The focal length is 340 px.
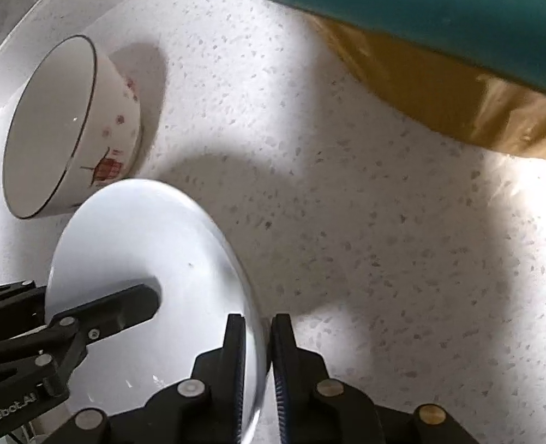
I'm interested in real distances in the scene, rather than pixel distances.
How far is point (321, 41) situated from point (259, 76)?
3.7 cm

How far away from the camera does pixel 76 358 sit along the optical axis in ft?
0.323

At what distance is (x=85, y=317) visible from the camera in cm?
11.6

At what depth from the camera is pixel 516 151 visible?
4.10 inches

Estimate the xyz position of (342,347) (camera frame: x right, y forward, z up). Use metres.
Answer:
(0.029, 0.131, -0.052)

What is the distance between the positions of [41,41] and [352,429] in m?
0.383

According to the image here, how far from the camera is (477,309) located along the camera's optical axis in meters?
0.110

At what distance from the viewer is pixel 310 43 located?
0.500ft

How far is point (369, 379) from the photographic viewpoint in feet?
0.405

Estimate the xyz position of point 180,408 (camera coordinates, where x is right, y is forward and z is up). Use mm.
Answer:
(-20, 64, -41)

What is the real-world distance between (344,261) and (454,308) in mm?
50

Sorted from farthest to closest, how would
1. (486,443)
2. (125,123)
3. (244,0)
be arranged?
(244,0), (125,123), (486,443)

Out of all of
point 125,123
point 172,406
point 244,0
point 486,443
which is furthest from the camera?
point 244,0

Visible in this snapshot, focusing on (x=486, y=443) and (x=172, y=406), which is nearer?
(x=172, y=406)

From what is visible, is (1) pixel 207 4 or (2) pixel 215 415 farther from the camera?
(1) pixel 207 4

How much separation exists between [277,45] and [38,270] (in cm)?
25.0

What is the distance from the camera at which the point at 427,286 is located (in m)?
0.120

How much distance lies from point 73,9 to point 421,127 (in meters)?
0.296

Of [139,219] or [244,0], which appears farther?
[244,0]

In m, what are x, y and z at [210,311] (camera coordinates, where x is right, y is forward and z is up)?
(-0.028, 0.145, -0.040)

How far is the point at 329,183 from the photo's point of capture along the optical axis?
0.141 m

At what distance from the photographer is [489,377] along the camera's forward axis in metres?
0.104

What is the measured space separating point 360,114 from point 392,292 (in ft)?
0.250
